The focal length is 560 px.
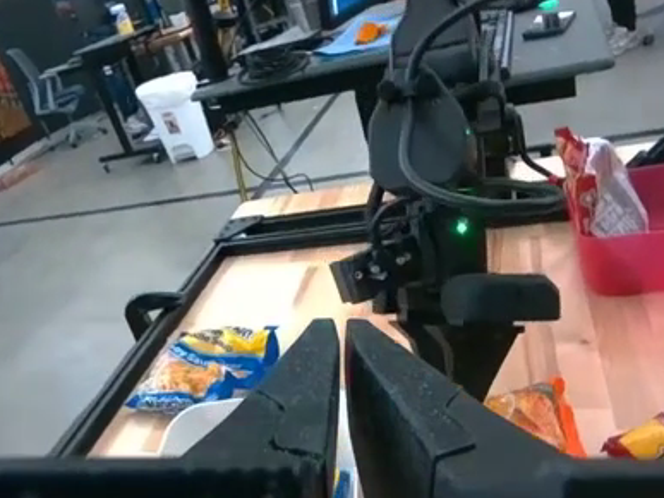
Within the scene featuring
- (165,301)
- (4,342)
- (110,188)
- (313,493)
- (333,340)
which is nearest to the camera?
(313,493)

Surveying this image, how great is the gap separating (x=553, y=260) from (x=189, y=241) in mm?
2620

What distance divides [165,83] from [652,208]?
4.019m

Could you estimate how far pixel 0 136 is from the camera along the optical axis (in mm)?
5316

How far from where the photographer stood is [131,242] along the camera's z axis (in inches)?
125.51

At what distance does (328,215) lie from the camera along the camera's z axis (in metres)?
0.782

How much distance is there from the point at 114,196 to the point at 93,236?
654 millimetres

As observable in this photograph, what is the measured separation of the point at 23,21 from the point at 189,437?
611.5 cm

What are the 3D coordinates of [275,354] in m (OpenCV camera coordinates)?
(-0.056, 0.103, 0.540)

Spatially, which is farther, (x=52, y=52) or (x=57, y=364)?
(x=52, y=52)

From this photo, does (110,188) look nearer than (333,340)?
No

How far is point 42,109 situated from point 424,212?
19.988 ft

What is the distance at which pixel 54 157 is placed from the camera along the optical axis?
550.1 cm

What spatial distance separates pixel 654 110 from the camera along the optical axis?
281.2 centimetres

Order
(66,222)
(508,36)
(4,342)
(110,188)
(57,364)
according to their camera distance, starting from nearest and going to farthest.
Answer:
1. (508,36)
2. (57,364)
3. (4,342)
4. (66,222)
5. (110,188)

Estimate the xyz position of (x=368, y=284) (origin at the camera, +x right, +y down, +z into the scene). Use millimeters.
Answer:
(23, 24, 377)

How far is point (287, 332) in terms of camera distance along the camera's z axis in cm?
59.8

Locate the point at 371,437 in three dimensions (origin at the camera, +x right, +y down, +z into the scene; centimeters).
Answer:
(0.6, 2.8, 8.3)

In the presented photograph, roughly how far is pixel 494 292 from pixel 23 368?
250.9cm

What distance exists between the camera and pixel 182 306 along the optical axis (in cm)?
67.5

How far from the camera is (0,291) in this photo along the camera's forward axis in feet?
10.081

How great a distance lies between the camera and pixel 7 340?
256.2 cm

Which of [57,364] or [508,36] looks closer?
[508,36]
